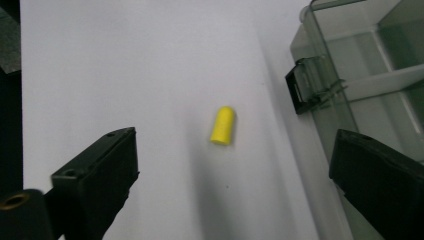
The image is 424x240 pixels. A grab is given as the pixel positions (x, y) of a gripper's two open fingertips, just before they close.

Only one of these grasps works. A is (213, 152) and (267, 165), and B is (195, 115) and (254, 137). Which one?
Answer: B

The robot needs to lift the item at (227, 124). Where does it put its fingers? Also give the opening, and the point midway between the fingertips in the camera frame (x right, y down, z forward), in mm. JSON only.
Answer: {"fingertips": [[198, 120], [249, 132]], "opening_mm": 34, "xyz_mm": [8, 5, 143]}

